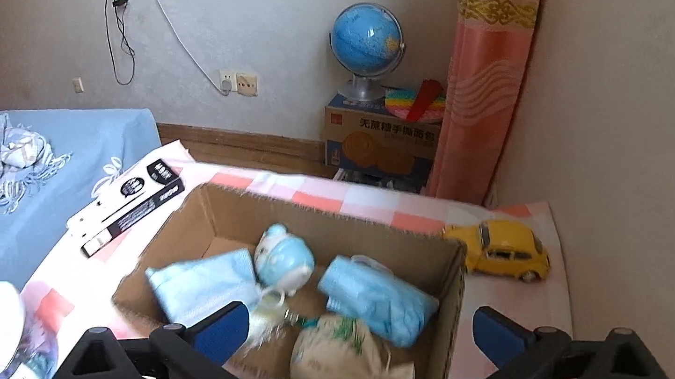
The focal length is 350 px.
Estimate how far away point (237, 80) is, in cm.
119.8
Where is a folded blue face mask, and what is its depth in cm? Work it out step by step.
Location: (379, 301)
Opposite edges: (325, 271), (426, 326)
Apparent size = sqrt((426 - 325)^2 + (326 - 271)^2) = 115 px
Real size: about 8.5 cm
Depth = focal length * real size / apparent size = 350 * 8.5 / 115 = 25.9 cm
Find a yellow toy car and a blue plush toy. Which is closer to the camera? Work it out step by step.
Yellow toy car: pixel (503, 247), depth: about 29.5 cm
Blue plush toy: pixel (283, 259), depth: about 26.2 cm
Compare the depths: 26.2 < 29.5
Closer: blue plush toy
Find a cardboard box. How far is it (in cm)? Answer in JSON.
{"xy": [449, 308], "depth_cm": 22.8}
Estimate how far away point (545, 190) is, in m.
0.44
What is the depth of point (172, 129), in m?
1.42
